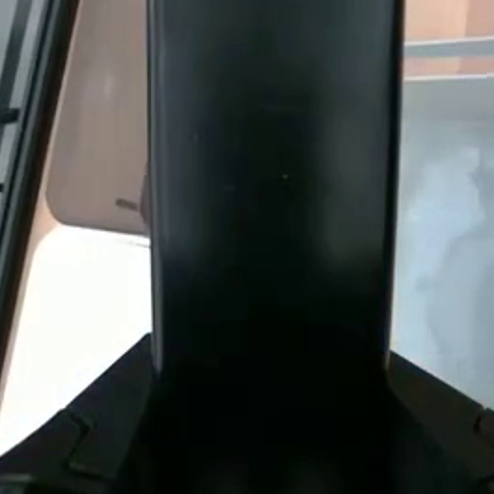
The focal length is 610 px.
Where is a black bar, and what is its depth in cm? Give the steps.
Location: (273, 187)
Edges: (152, 241), (393, 242)
Size in pixels = √((393 - 152)² + (242 - 241)²) = 241 px
Actual size ≈ 3.0 cm
Distance from the camera = focal length · actual size / size in pixels = 610 · 3.0 / 241 = 7.6 cm
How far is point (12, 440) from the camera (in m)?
0.35
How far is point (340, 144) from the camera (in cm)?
7.4
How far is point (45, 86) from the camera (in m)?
0.47
